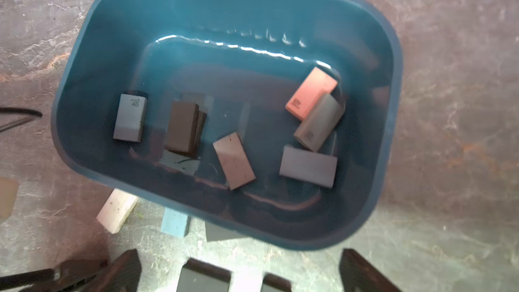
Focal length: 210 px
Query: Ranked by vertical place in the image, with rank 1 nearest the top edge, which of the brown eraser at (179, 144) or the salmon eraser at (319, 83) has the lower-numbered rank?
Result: the salmon eraser
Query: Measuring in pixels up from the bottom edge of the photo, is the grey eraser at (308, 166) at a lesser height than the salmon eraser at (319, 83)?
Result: yes
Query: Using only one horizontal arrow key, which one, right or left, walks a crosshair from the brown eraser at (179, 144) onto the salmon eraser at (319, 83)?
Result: right
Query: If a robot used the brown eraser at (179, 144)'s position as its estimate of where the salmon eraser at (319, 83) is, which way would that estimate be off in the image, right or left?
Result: left
